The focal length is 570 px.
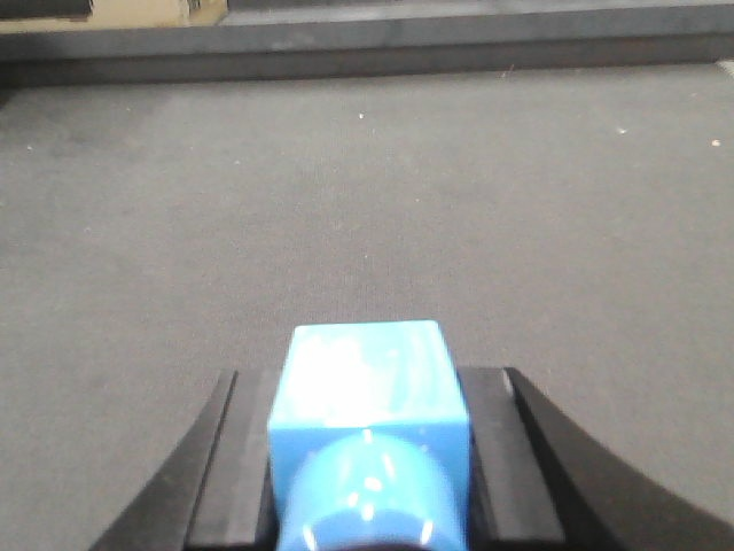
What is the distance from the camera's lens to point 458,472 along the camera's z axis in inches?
3.48

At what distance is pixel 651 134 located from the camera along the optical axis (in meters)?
0.664

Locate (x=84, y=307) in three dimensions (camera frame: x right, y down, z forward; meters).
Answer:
(-0.240, 0.042, 0.490)

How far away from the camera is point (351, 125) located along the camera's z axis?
0.713 meters

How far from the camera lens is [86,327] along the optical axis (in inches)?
18.56

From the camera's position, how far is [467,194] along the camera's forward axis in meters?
0.590

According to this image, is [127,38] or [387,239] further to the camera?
[127,38]

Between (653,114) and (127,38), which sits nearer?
(653,114)

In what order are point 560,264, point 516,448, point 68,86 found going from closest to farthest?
point 516,448
point 560,264
point 68,86

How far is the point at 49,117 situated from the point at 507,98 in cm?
60.8

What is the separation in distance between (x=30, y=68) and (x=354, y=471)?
0.910m

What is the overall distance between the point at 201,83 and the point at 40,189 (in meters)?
0.281

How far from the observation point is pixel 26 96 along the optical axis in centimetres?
81.8

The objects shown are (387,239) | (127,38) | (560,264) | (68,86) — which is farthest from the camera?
(68,86)

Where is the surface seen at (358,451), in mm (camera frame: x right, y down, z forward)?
(-1, 29, 85)

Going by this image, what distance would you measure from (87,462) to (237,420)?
33.9cm

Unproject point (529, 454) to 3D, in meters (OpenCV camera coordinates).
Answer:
(0.026, 0.031, 0.092)

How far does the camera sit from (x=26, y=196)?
0.624m

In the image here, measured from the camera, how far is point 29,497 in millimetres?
361

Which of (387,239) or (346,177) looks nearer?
(387,239)

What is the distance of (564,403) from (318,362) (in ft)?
1.109

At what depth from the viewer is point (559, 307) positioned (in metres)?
0.467

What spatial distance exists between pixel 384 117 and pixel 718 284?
417 mm
